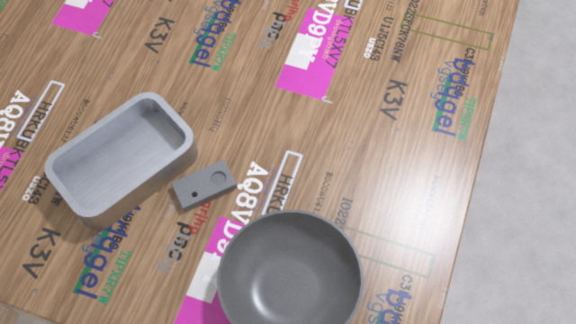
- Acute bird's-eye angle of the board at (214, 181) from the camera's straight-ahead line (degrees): 66°
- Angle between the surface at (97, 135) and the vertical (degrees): 1°
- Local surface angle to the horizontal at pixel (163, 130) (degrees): 0°
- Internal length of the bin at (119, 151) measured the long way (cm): 13 cm
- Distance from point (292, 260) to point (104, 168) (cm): 23 cm
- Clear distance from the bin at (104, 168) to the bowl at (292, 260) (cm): 11 cm
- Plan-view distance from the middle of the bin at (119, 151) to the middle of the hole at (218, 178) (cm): 11 cm
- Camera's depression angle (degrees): 63°
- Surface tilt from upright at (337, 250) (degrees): 39°
